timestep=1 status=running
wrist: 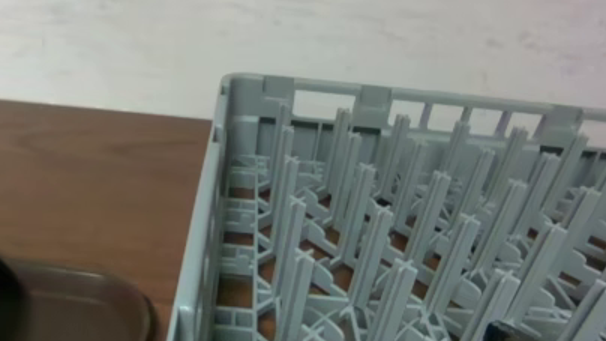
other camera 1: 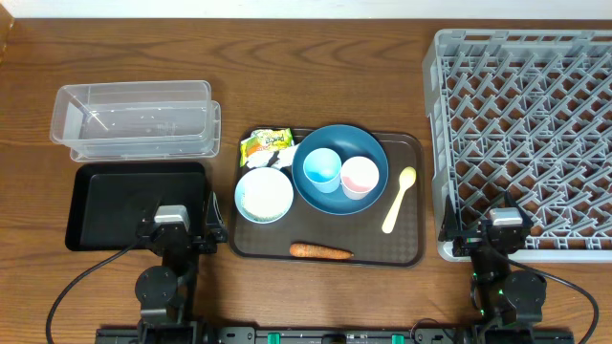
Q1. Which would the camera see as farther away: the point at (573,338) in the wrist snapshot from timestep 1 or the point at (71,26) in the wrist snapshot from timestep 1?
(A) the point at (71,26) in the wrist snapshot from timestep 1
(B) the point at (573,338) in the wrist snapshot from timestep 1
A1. (A)

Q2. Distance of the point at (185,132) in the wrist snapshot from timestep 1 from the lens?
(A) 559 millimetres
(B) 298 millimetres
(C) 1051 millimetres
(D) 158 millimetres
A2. (A)

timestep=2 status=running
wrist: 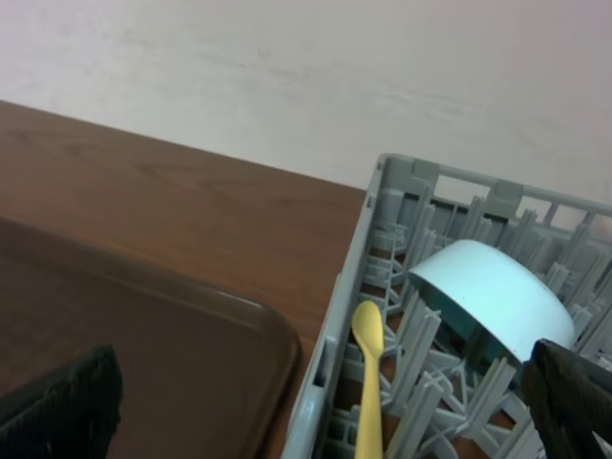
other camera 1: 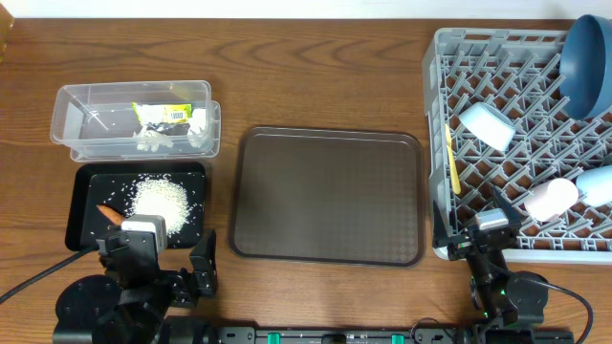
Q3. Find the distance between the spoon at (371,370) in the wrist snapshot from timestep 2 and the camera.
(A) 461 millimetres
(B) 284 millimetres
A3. (B)

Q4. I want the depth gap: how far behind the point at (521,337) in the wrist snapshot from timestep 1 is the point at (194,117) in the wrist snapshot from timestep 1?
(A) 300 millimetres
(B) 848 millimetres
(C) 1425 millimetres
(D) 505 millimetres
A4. (D)

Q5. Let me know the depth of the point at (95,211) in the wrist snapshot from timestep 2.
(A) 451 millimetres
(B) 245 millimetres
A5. (A)

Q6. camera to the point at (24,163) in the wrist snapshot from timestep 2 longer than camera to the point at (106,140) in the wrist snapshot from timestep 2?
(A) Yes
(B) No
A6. (B)

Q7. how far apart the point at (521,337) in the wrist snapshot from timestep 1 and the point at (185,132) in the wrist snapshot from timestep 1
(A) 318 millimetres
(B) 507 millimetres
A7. (B)

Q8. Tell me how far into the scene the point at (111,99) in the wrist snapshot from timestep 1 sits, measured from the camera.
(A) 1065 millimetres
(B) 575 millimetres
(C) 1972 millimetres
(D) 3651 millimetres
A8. (B)

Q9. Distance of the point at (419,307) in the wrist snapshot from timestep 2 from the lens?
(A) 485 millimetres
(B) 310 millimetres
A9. (B)

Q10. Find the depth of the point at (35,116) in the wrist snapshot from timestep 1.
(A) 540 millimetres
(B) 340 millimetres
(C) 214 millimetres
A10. (A)

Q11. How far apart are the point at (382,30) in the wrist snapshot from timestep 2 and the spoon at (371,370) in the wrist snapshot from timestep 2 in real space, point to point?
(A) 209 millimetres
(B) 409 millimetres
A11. (B)

